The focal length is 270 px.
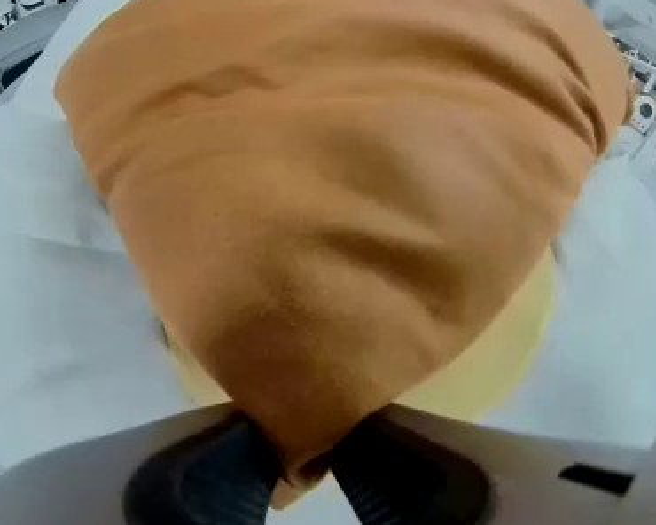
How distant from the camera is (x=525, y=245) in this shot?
11.0cm

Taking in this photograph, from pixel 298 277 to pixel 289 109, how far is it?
69 mm

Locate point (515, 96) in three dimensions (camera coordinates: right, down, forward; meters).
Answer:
(0.106, -0.092, 0.121)

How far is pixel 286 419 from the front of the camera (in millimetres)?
78

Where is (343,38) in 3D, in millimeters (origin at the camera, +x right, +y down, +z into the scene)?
(9, -111, 111)

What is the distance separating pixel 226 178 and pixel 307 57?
0.074 meters

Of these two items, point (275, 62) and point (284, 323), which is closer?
point (284, 323)

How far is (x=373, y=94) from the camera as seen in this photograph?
0.104m

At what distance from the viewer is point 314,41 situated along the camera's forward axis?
0.360 ft

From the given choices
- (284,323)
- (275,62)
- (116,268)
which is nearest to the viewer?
(284,323)

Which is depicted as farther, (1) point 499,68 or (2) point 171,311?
(1) point 499,68

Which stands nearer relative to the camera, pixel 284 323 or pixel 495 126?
pixel 284 323

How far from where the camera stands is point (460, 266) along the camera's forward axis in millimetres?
97

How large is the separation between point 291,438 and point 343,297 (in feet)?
0.161

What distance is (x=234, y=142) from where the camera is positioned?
95 millimetres

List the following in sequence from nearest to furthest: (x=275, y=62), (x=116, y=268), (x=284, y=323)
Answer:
(x=284, y=323) < (x=275, y=62) < (x=116, y=268)

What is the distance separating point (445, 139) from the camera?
10.2 cm

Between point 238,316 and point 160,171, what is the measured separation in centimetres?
7.0

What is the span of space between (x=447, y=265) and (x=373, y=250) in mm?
30

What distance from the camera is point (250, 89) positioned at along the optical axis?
4.11 inches

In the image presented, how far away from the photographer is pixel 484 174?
106 millimetres

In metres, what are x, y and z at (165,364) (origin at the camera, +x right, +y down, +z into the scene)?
(-0.117, 0.075, 0.167)
